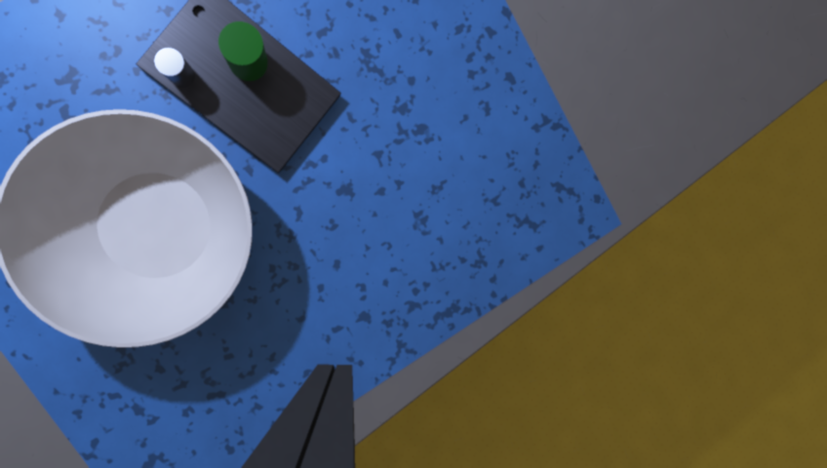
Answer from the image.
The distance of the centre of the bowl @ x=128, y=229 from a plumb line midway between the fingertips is 12 centimeters.
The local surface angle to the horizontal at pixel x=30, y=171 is 79 deg.
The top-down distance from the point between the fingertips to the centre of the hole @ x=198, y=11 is 20 centimeters.
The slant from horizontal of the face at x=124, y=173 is 41 deg.
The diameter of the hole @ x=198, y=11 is 1 centimeter.
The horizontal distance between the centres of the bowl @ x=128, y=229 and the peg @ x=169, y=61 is 11 centimeters.
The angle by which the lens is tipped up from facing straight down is 12 deg.
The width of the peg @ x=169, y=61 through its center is 2 centimeters.
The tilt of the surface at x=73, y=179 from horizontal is 52 deg.
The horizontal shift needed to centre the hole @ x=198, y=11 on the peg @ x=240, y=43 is 5 centimeters.
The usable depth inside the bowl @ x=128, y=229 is 6 centimeters.
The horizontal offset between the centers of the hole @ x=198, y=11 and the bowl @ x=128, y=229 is 16 centimeters.
